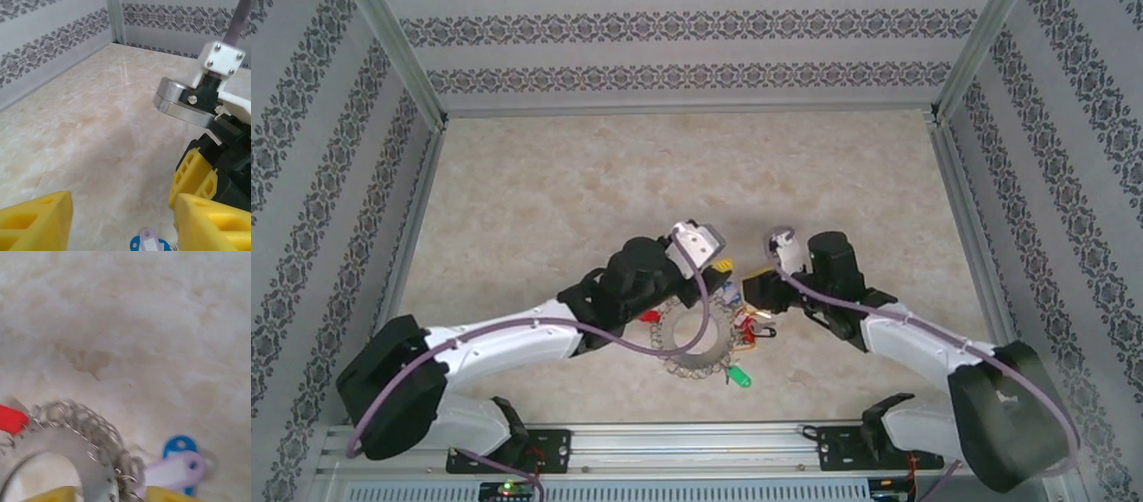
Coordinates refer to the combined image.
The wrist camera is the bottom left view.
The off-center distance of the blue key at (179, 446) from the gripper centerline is 1.8 in to the right.
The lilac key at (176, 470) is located 3.7 in from the end effector's fingertips.
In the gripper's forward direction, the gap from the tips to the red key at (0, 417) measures 5.5 in.
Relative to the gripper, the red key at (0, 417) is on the left.
